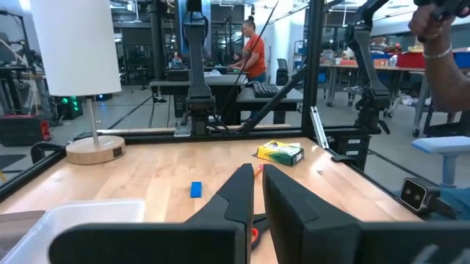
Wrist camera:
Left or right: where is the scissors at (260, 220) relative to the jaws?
right

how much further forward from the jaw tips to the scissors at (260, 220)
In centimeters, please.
about 20.7 cm

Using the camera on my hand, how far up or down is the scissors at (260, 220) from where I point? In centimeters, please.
19.9 cm down

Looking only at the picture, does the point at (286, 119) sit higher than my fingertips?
yes

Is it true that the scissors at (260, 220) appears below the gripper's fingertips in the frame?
yes

